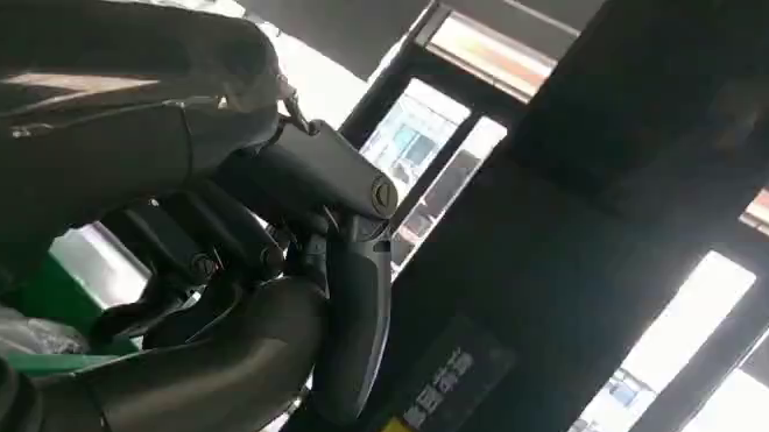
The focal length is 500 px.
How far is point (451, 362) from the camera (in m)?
0.39
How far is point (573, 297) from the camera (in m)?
0.38
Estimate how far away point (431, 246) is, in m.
0.41
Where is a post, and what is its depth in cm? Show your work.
Position in the image: (558, 292)
Endpoints: (442, 218), (620, 362)
Span in the image = √((620 - 442)² + (362 - 218)²) = 229 px
Physical span ≈ 17.2 cm
Depth = focal length × physical span / span in the image = 500 × 17.2 / 229 = 37.6 cm
